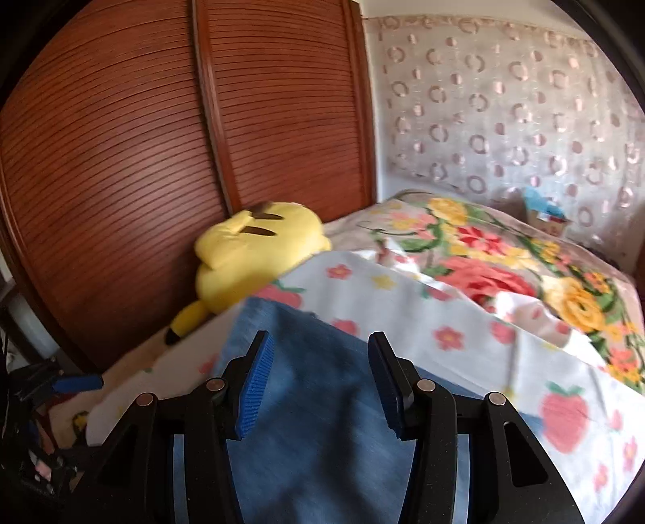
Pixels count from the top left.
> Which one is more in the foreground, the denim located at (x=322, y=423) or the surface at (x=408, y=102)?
Looks like the denim located at (x=322, y=423).
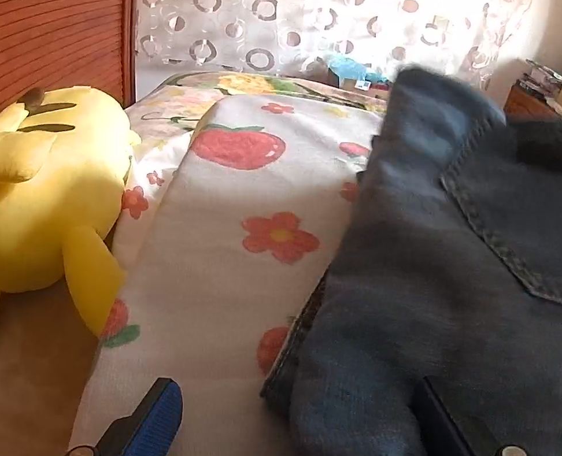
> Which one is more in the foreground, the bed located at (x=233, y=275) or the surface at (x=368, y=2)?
Looks like the bed located at (x=233, y=275).
